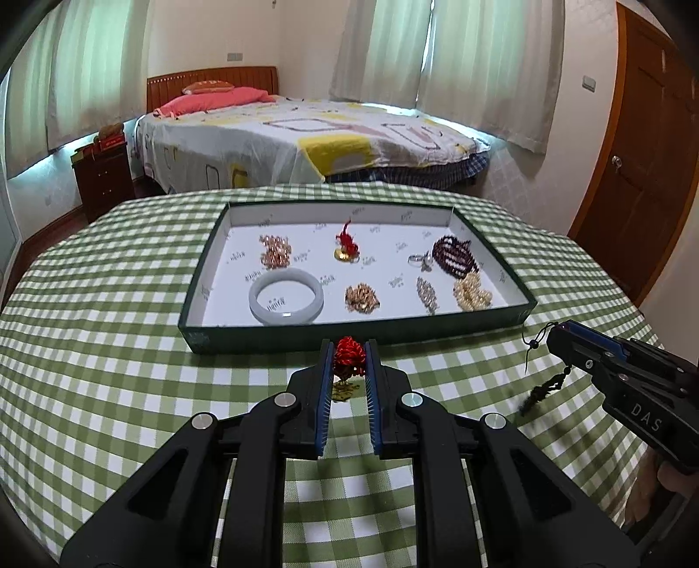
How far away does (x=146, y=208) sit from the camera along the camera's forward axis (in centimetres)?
41.6

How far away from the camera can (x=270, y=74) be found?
211.2cm

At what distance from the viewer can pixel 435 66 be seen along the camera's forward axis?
4.186 feet

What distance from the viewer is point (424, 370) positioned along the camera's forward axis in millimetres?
208

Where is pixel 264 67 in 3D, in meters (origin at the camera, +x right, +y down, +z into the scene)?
(-0.886, -2.199, 2.017)

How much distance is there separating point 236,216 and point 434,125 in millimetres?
1442

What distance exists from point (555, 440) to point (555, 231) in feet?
5.763

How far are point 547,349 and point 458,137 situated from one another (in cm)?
140.4

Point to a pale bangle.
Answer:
(286,296)

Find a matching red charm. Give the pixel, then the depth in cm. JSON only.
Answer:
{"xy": [346, 245], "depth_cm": 31.6}

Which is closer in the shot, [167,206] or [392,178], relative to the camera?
[167,206]

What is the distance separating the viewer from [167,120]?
114.0cm

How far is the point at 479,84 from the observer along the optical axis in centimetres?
116.5

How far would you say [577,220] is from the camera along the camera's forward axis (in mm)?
1227

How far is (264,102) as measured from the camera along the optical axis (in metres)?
1.789

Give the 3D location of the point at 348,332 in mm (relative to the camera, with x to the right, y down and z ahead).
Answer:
(-1, 37, 198)

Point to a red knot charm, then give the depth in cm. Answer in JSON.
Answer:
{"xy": [350, 355], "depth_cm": 12.0}

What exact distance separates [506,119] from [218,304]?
1.770 metres

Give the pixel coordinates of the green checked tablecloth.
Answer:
(109,350)

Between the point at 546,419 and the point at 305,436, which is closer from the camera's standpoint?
the point at 305,436

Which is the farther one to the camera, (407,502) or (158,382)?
(158,382)
